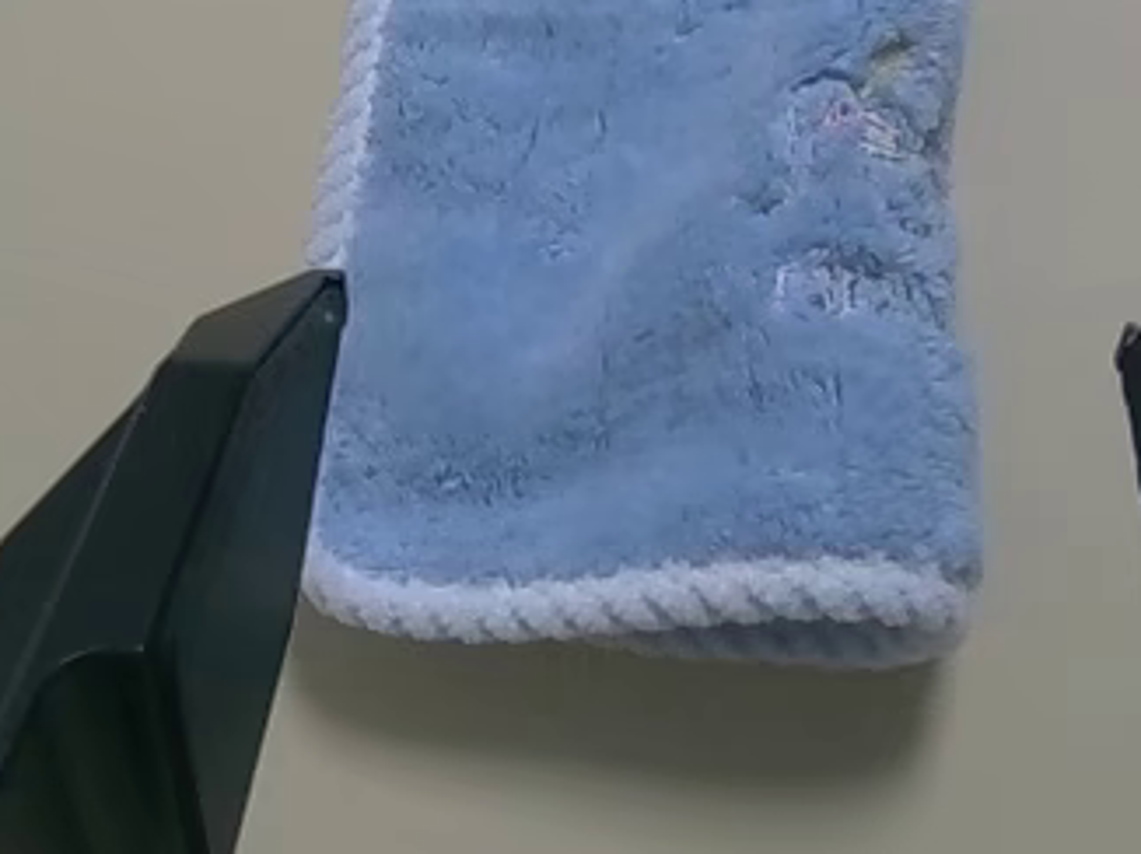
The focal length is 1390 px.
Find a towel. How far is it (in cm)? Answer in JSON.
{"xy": [656, 407], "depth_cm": 19.0}
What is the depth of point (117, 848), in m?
0.08
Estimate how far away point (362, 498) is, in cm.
20.0
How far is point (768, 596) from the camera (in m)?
0.17
